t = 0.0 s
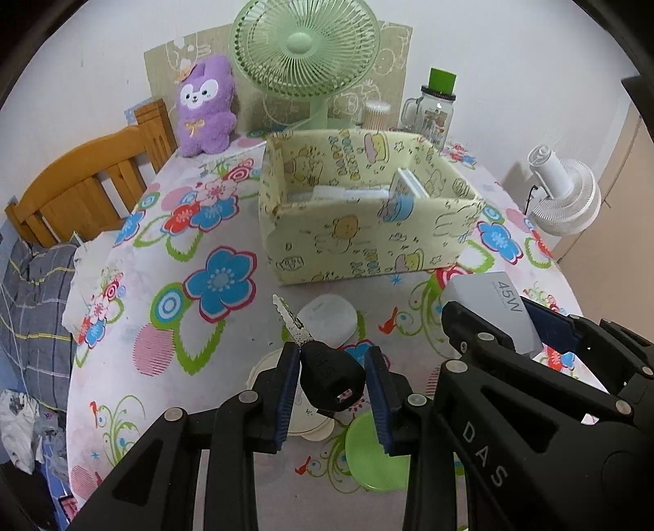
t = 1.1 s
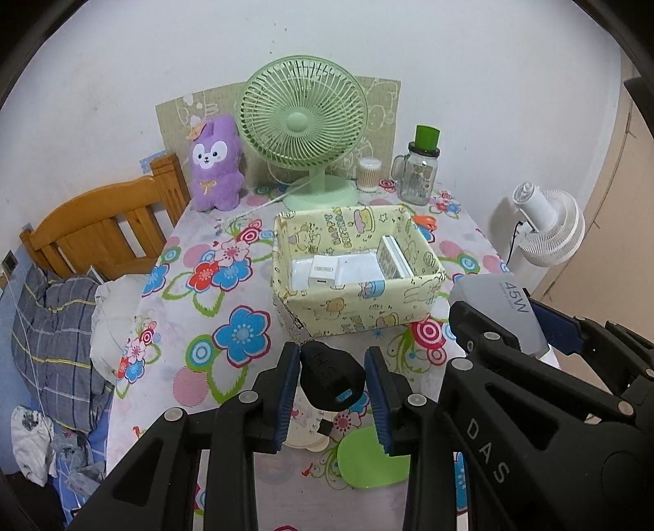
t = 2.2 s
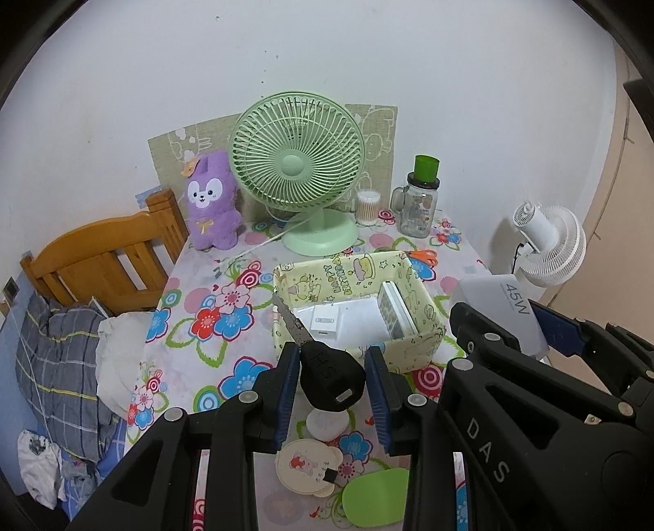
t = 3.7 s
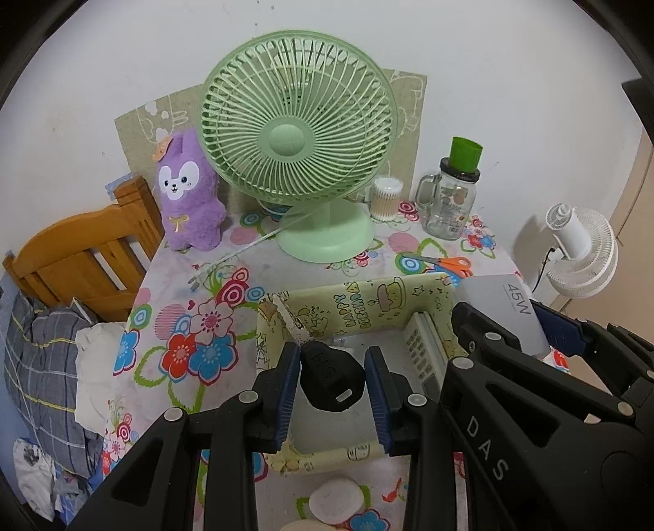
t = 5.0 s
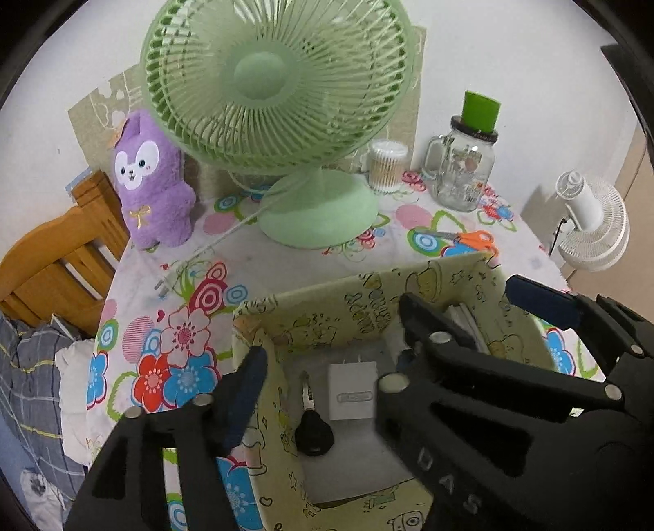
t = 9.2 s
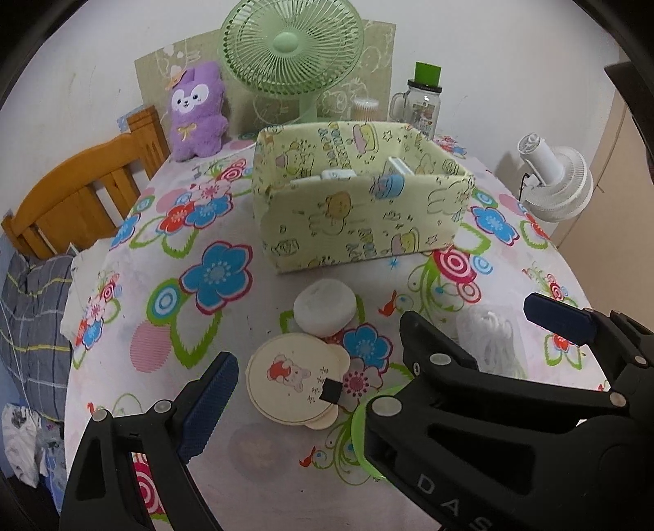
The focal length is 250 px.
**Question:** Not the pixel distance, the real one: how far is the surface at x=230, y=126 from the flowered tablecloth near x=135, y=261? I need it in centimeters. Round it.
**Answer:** 41 centimeters

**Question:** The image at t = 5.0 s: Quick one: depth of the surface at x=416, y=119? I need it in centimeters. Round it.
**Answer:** 35 centimeters

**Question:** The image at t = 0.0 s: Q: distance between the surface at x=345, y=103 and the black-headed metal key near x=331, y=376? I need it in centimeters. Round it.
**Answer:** 59 centimeters

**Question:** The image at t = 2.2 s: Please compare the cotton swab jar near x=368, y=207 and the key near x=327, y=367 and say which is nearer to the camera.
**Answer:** the key

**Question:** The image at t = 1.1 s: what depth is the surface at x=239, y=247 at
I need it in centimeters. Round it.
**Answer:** 44 centimeters

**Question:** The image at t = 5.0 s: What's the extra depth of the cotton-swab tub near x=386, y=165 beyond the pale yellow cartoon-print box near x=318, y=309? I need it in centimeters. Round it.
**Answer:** 18 centimeters

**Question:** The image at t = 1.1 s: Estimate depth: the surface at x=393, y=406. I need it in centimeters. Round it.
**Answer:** 7 centimeters

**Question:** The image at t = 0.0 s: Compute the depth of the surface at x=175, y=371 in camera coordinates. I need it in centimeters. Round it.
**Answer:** 19 centimeters

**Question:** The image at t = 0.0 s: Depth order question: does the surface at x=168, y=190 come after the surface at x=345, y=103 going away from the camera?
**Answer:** no

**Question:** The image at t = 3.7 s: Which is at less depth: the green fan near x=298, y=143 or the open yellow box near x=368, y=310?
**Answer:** the green fan

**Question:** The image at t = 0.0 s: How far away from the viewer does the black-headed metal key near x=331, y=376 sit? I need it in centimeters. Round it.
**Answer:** 11 centimeters

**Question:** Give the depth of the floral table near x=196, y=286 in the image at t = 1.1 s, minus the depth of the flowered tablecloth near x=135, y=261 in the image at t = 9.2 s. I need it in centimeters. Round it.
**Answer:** 12 centimeters

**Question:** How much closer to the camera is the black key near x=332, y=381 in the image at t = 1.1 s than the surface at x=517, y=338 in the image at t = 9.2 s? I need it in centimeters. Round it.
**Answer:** 9 centimeters

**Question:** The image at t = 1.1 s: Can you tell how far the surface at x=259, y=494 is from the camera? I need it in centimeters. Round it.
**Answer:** 19 centimeters

